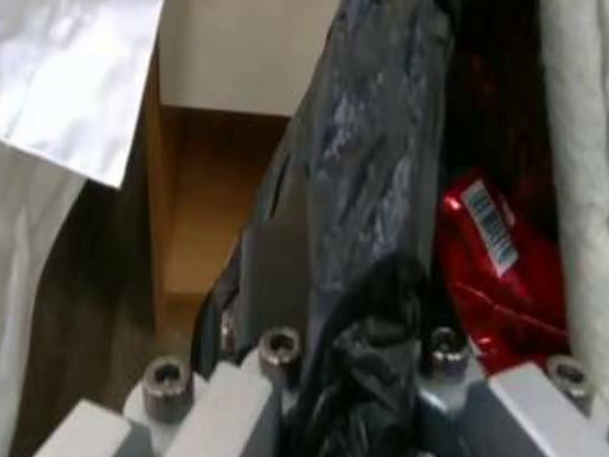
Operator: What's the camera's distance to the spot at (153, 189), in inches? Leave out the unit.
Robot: 21.0
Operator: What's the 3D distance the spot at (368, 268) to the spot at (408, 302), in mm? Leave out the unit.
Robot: 8
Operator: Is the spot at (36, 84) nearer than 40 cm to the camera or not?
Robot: Yes.
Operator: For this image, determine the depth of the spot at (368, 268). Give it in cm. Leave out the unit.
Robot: 9.6
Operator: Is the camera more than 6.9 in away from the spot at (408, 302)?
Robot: No.
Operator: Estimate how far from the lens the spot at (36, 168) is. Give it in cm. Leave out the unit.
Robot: 25.0
